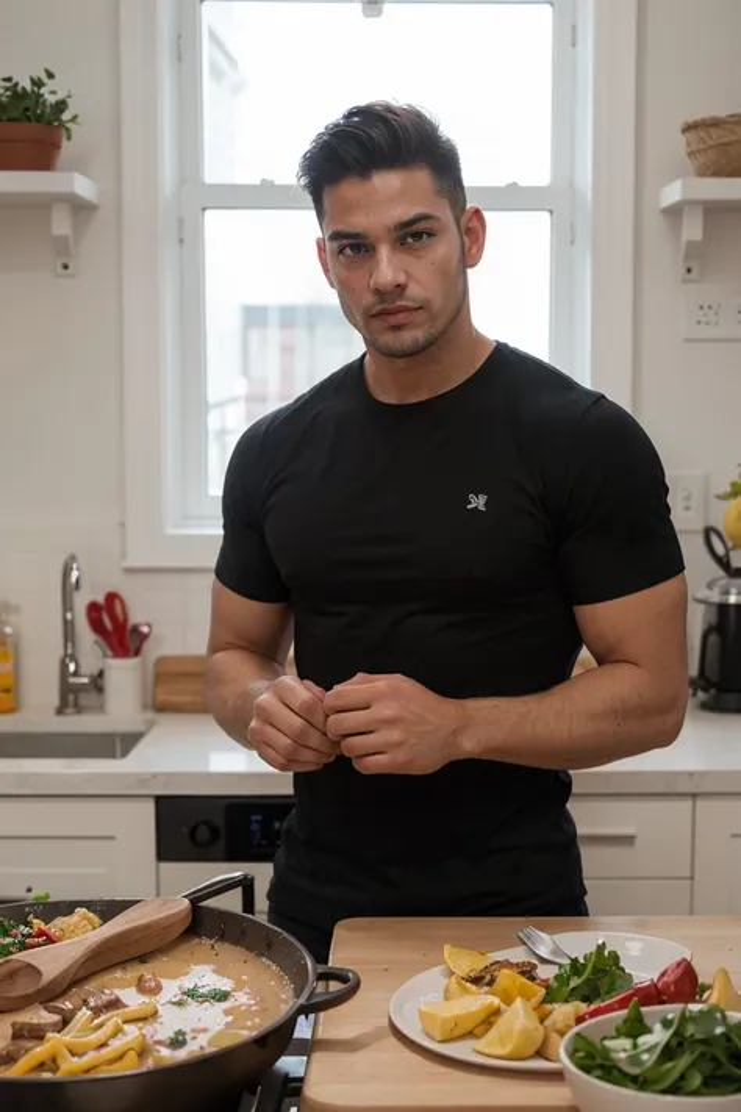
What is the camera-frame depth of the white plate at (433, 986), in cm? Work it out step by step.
Opposite edges: (394, 1030), (690, 951)
True span parallel to the image plane ≈ 28.2 cm
Span in the image = √((690 − 394)² + (1030 − 951)²) = 306 px
Focal length ≈ 1440 px
Distance = focal length × true span ÷ span in the image = 1440 × 28.2 ÷ 306 = 132.7 cm
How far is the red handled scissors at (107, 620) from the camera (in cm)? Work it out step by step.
Opposite edges: (108, 591), (124, 658)
True span parallel to the image plane ≈ 14.3 cm
Span in the image = √((124 − 108)² + (658 − 591)²) = 69 px
Distance = focal length × true span ÷ span in the image = 1440 × 14.3 ÷ 69 = 298.4 cm
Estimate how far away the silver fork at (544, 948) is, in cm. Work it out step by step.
Opposite edges: (525, 928), (564, 964)
True span parallel to the image plane ≈ 5.1 cm
Span in the image = √((564 − 525)² + (964 − 928)²) = 53 px
Distance = focal length × true span ÷ span in the image = 1440 × 5.1 ÷ 53 = 138.6 cm
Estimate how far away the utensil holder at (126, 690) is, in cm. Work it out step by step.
Opposite edges: (123, 657), (123, 716)
True span parallel to the image plane ≈ 12.0 cm
Span in the image = 716 − 657 = 59 px
Distance = focal length × true span ÷ span in the image = 1440 × 12.0 ÷ 59 = 292.9 cm
